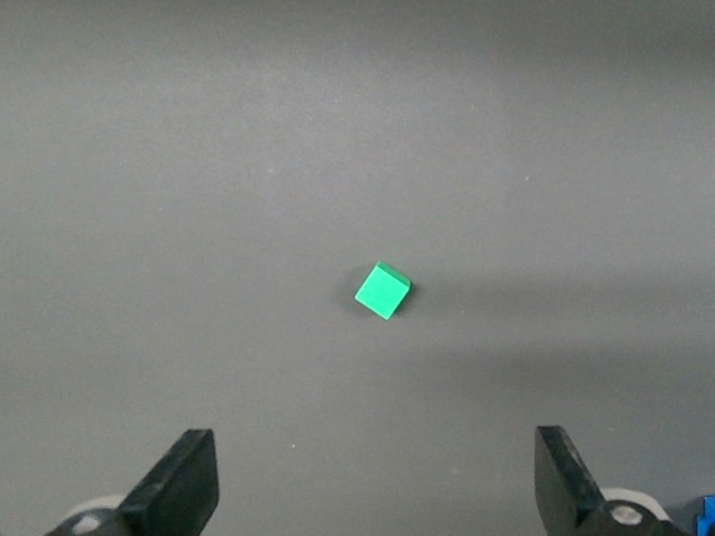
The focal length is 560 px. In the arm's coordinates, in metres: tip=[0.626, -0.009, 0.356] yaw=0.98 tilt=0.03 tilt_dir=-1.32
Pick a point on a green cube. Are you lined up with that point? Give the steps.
Green cube: pixel (384, 288)
Spot straight below the gripper: (409, 282)
Gap right in the image ≈ -0.022 m
Gap up in the image ≈ -0.004 m
Image right, in the arm's axes = (cos(yaw), sin(yaw)) = (cos(0.98), sin(0.98)) = (0.557, 0.830)
Image up, in the arm's axes = (-sin(yaw), cos(yaw)) = (-0.830, 0.557)
Move = gap right · image right + gap up · image up = -0.022 · (0.557, 0.830) + (-0.004) · (-0.830, 0.557) = (-0.009, -0.020) m
Goal = tip + move = (0.626, -0.009) + (-0.009, -0.020) = (0.617, -0.029) m
Length of the move = √((-0.009)² + (-0.020)²) = 0.022 m
Lined up (within 0.02 m)? 0.022 ≥ 0.02, so no
